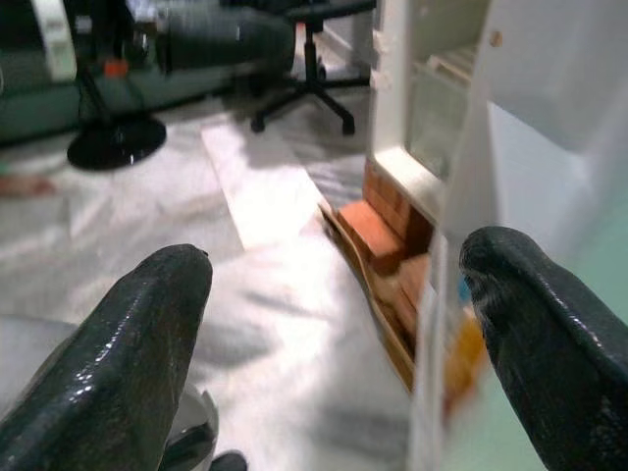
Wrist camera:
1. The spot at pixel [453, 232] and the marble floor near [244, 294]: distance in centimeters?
61.5
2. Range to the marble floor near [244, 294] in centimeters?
102.7
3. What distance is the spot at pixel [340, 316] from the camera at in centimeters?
96.8
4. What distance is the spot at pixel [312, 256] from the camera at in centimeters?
110.3
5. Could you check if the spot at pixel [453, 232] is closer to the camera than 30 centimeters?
No
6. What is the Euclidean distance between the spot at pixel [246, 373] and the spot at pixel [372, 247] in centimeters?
42.9
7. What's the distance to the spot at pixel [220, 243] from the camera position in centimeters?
115.7
